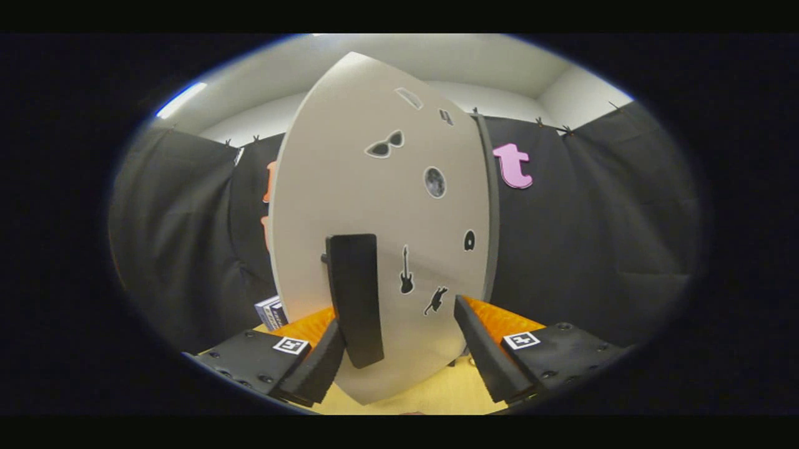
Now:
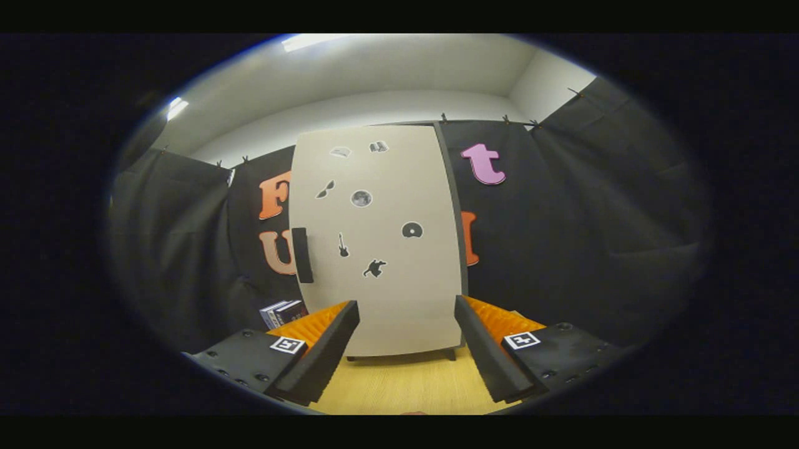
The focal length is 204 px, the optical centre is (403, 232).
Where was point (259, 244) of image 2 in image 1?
[260, 228]
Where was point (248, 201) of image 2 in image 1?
[253, 182]
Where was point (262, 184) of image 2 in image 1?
[270, 165]
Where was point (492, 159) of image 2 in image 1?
[521, 162]
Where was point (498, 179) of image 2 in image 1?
[525, 183]
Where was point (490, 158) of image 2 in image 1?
[520, 160]
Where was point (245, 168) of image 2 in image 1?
[254, 148]
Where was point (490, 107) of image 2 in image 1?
[521, 107]
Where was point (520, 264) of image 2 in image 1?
[537, 274]
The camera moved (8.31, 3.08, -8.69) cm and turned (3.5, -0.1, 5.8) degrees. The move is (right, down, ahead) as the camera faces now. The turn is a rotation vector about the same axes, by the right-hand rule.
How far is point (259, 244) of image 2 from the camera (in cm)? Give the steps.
Match in image 1: (260, 228)
Lens distortion: too large to triangulate
Estimated depth ≈ 98.2 cm
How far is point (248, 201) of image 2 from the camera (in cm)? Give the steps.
Match in image 1: (253, 182)
Lens distortion: too large to triangulate
Estimated depth ≈ 100.5 cm
